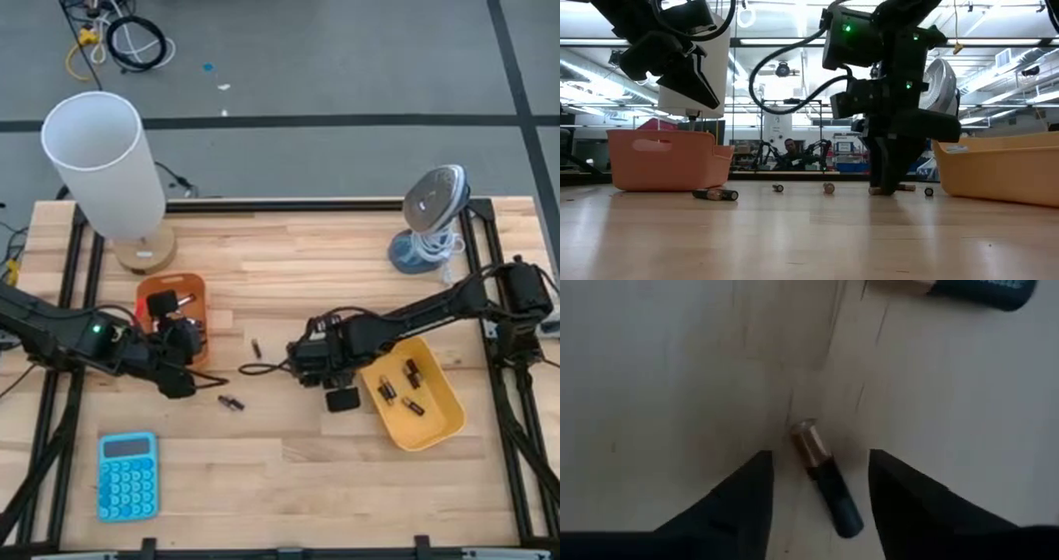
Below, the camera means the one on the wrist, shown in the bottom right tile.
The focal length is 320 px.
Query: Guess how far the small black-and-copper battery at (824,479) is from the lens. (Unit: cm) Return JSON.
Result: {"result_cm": 10.9}
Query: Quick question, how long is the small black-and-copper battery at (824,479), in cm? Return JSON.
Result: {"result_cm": 4.5}
